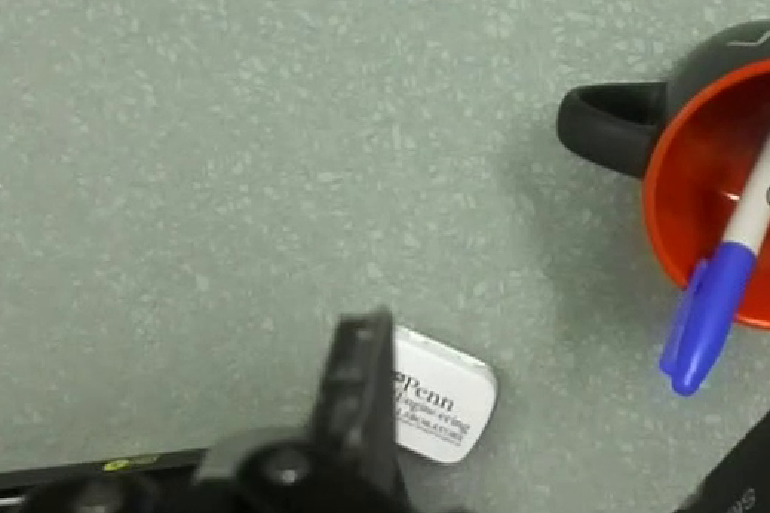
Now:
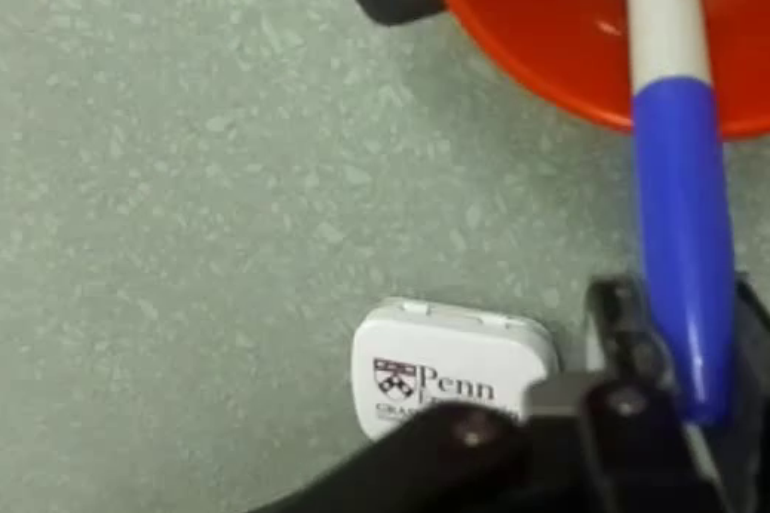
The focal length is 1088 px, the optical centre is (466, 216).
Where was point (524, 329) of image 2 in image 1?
[486, 370]
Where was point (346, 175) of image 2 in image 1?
[404, 237]
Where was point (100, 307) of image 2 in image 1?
[161, 270]
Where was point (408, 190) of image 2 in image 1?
[443, 260]
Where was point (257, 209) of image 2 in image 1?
[327, 240]
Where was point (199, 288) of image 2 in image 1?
[252, 278]
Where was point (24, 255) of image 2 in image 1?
[116, 216]
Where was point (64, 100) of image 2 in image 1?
[216, 123]
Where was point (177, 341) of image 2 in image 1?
[213, 310]
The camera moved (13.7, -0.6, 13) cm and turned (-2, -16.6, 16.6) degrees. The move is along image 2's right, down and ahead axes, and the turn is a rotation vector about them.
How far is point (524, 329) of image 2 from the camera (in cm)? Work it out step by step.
Match in image 1: (486, 370)
Lens distortion: small
With the camera's turn undone = (486, 370) rotated by (2, 16.6, -16.6) degrees = (848, 279)
Shift in x = 848 - 524 = 324 px
Pixels from centre = 848 - 466 = 382 px
Depth = (focal length * move right - pixels from centre * move ahead) / shift = (1088 * 13.7 - 382 * 13) / 324 = (14905.6 - 4966) / 324 = 9939.6 / 324 = 30.7 cm
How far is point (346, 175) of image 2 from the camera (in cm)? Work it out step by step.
Match in image 1: (404, 237)
Lens distortion: small
With the camera's turn undone = (404, 237) rotated by (2, 16.6, -16.6) degrees = (723, 170)
Shift in x = 723 - 346 = 377 px
Pixels from centre = 723 - 466 = 257 px
Depth = (focal length * move right - pixels from centre * move ahead) / shift = (1088 * 13.7 - 257 * 13) / 377 = (14905.6 - 3341) / 377 = 11564.6 / 377 = 30.7 cm
